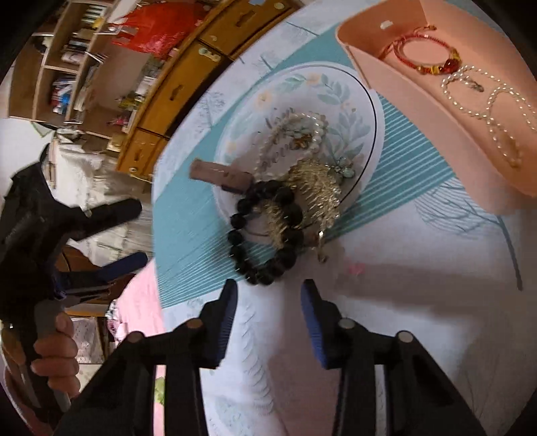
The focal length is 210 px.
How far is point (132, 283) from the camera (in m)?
0.95
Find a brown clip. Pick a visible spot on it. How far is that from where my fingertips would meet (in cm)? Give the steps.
Where the fingertips would meet: at (271, 287), depth ~ 12.9 cm
Brown clip: at (221, 176), depth ~ 16.6 cm
Forward = object depth - fingertip depth = 16.6 - 12.9 = 3.7 cm
Right of the fingertips ~ -4.2 cm
Down from the fingertips ~ -8.2 cm
Distance = sqrt(forward**2 + right**2 + down**2) = sqrt(3.7**2 + (-4.2)**2 + (-8.2)**2) = 9.9 cm
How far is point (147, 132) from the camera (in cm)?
77.9
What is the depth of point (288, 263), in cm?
13.8
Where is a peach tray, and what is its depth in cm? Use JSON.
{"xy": [419, 90], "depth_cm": 6.3}
